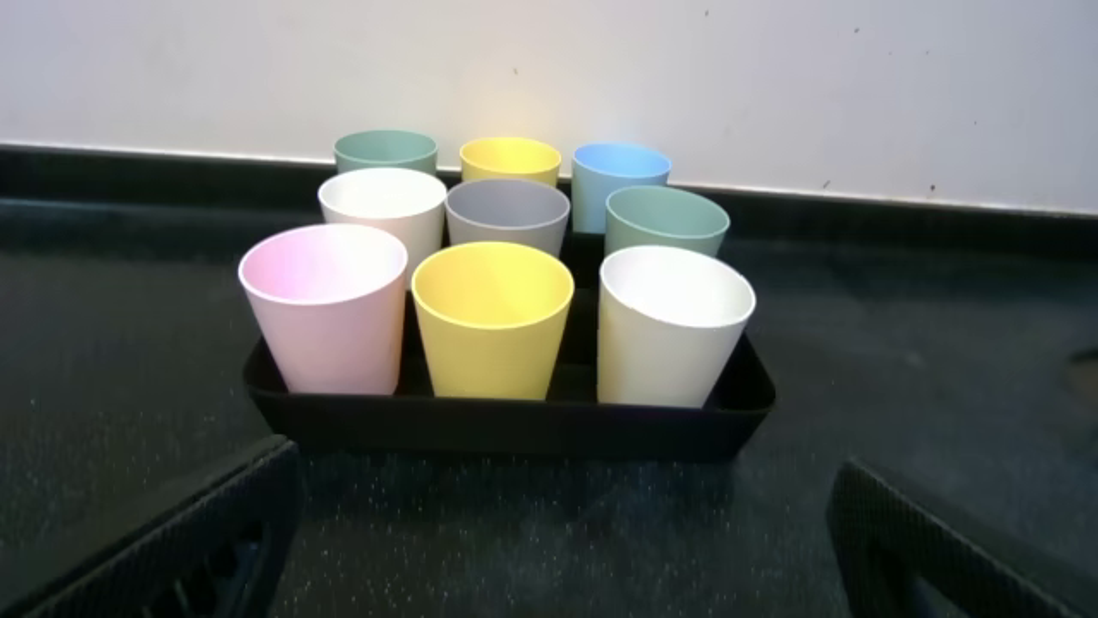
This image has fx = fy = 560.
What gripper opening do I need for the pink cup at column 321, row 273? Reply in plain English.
The pink cup at column 321, row 273: about 68 mm.
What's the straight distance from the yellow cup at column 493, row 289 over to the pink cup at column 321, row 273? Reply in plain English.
About 92 mm, straight-line.
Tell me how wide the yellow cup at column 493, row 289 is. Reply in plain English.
Roughly 69 mm.
